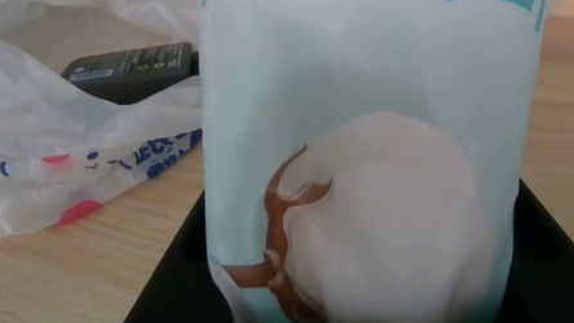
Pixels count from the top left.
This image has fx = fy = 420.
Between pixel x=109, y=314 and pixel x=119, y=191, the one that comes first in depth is pixel x=109, y=314.
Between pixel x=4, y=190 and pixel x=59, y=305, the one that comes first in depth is pixel x=59, y=305.
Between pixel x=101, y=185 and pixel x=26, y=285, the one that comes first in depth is pixel x=26, y=285.
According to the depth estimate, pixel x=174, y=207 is 23.5 cm from the camera.
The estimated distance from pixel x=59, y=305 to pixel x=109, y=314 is 2.5 cm.
